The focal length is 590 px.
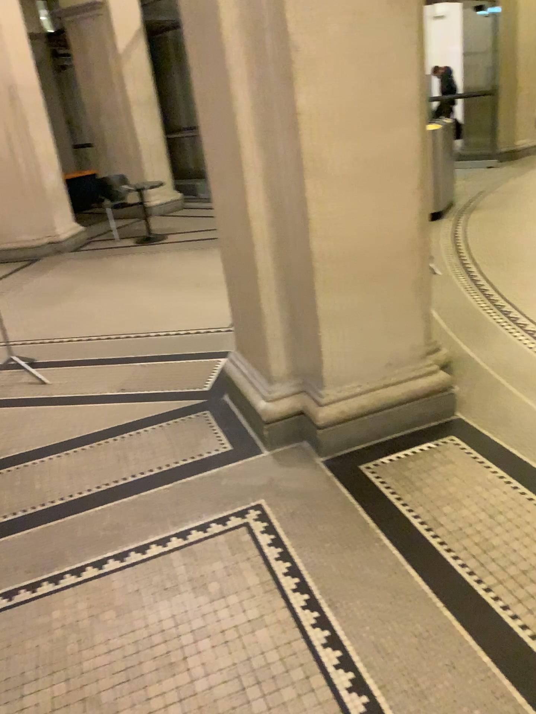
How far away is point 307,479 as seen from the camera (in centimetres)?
253

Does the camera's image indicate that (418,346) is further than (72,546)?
Yes

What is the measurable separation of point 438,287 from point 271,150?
255 cm

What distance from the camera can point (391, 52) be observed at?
2.24 meters

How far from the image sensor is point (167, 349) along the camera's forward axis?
13.8ft

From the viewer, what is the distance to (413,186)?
247 cm

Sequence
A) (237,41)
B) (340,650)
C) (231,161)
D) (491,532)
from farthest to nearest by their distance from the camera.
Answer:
(231,161) > (237,41) > (491,532) > (340,650)

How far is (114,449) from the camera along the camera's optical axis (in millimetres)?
3000

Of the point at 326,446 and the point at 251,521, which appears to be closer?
the point at 251,521

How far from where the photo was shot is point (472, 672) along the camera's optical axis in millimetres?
1614

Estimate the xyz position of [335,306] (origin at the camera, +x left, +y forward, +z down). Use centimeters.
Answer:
(-29, 255, -18)

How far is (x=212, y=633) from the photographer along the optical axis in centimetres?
186

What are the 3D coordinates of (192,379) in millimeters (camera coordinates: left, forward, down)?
(456, 3654, 186)

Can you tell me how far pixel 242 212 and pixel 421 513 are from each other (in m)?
1.46

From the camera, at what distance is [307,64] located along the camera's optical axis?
7.10 ft

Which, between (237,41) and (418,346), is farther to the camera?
(418,346)

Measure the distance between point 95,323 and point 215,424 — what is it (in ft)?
7.07

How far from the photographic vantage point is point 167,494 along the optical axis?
2.59m

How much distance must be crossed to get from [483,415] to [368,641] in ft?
4.52

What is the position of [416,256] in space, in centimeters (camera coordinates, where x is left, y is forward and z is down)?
(-66, 260, -41)

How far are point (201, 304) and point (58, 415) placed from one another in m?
1.86

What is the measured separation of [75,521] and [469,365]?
217cm

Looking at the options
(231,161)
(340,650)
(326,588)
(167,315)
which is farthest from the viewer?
(167,315)
